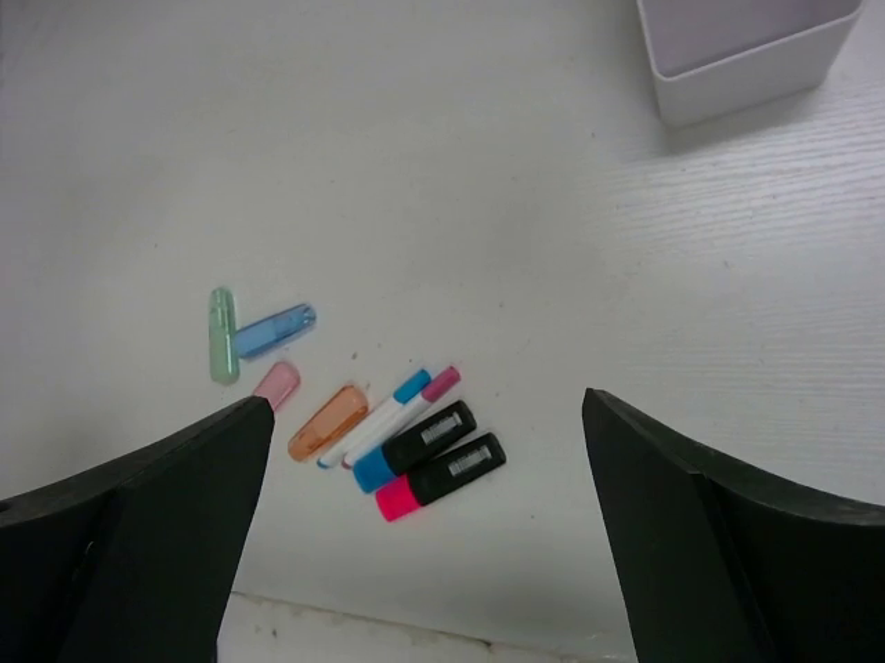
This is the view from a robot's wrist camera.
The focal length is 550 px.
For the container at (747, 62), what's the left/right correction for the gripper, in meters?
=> Right by 0.158 m
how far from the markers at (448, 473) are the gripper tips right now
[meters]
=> 0.248 m
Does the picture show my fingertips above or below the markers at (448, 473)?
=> Above
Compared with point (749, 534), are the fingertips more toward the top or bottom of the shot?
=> Top
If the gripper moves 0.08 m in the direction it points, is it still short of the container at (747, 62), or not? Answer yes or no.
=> Yes
